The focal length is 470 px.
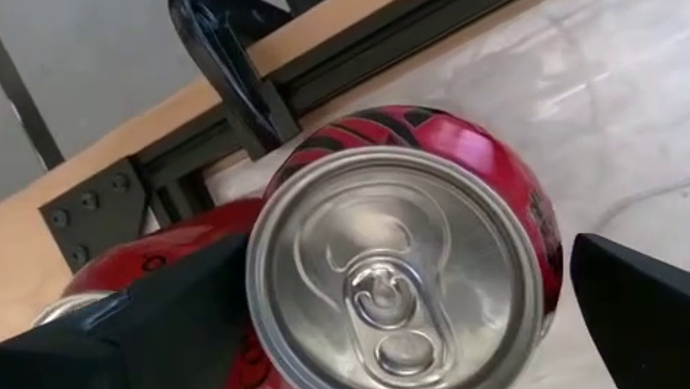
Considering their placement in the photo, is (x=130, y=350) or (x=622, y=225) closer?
(x=130, y=350)

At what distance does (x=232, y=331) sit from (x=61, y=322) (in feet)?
0.111

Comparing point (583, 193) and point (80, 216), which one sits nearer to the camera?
point (583, 193)

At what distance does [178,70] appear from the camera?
1.060 meters

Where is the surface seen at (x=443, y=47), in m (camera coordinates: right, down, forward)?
(0.040, -0.060, 0.190)

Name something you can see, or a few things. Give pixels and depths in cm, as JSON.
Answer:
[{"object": "red soda can", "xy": [412, 270], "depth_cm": 9.0}, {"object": "frame rail", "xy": [369, 25], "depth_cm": 18.4}]

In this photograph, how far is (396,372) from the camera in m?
0.092

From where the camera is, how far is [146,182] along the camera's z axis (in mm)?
215

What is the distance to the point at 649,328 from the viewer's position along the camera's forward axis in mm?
79

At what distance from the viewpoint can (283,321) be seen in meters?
0.094

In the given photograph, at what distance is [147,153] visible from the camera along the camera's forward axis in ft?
0.704

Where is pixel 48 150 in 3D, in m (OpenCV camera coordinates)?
(-0.743, -0.110, 1.191)

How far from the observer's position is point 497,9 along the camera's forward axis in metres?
0.179

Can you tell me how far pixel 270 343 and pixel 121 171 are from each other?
15.3 centimetres

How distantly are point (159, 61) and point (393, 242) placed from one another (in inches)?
43.75

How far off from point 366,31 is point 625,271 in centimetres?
13.5

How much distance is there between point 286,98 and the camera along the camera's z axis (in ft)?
0.645

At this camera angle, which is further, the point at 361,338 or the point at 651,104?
the point at 651,104
